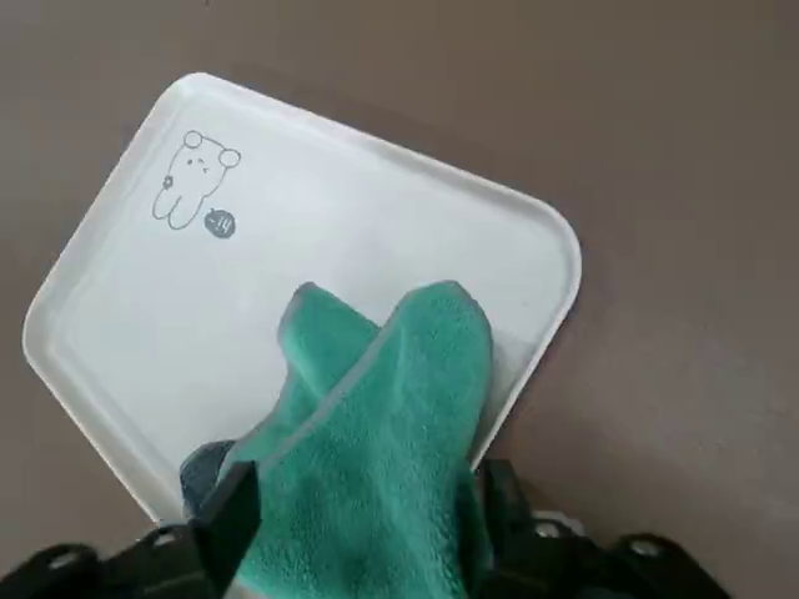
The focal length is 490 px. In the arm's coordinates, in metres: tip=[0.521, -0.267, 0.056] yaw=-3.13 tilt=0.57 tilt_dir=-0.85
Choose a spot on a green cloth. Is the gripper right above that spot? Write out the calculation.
Green cloth: pixel (387, 423)
Spot straight below the gripper: (374, 470)
Gap right in the image: about 0.002 m
Gap up in the image: about 0.015 m
Image right, in the arm's axes = (cos(yaw), sin(yaw)) = (cos(-3.13), sin(-3.13)) = (-1.000, -0.012)
Image up, in the arm's axes = (-sin(yaw), cos(yaw)) = (0.012, -1.000)
Move = gap right * image right + gap up * image up = 0.002 * (-1.000, -0.012) + 0.015 * (0.012, -1.000) = (-0.002, -0.015) m
Target = tip + move = (0.521, -0.267) + (-0.002, -0.015) = (0.519, -0.282) m
Distance to move = sqrt((-0.002)^2 + (-0.015)^2) = 0.015 m
Lined up (within 0.02 m)? 0.015 < 0.02, so yes
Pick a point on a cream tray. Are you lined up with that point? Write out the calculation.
Cream tray: pixel (251, 250)
Spot straight below the gripper: (374, 470)
Gap right in the image: about -0.104 m
Gap up in the image: about 0.115 m
Image right, in the arm's axes = (cos(yaw), sin(yaw)) = (cos(-3.13), sin(-3.13)) = (-1.000, -0.012)
Image up, in the arm's axes = (-sin(yaw), cos(yaw)) = (0.012, -1.000)
Move = gap right * image right + gap up * image up = -0.104 * (-1.000, -0.012) + 0.115 * (0.012, -1.000) = (0.105, -0.114) m
Target = tip + move = (0.521, -0.267) + (0.105, -0.114) = (0.626, -0.381) m
Distance to move = sqrt(0.105^2 + (-0.114)^2) = 0.155 m
Lined up (within 0.02 m)? 0.155 >= 0.02, so no
